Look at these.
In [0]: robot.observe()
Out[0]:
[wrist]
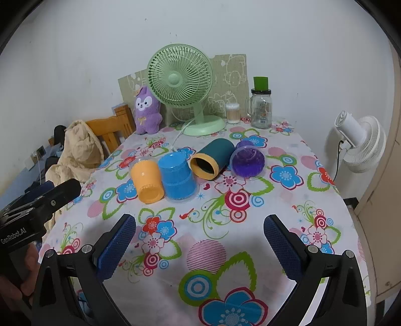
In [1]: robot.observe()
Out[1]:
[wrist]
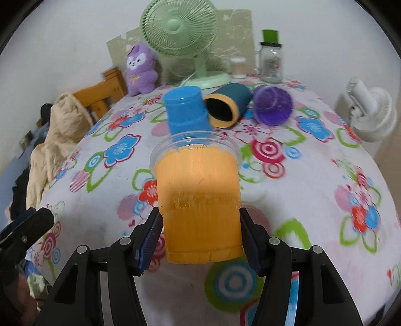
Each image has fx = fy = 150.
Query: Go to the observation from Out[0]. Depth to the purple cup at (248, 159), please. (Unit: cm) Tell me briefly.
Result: Its depth is about 33.5 cm.
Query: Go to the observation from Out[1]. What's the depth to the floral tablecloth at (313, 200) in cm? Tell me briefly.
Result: 13.8 cm.
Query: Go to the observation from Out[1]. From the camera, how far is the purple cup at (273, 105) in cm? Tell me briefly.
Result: Close to 24.6 cm.
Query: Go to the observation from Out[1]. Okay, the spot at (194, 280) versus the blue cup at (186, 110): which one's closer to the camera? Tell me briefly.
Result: The nearer one is the spot at (194, 280).
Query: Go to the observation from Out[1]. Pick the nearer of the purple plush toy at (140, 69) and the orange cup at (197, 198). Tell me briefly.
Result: Going with the orange cup.
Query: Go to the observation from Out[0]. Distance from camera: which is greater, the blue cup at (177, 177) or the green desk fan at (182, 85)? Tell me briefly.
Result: The green desk fan.
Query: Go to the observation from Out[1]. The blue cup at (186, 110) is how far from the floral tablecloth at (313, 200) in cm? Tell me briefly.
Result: It's about 19.0 cm.
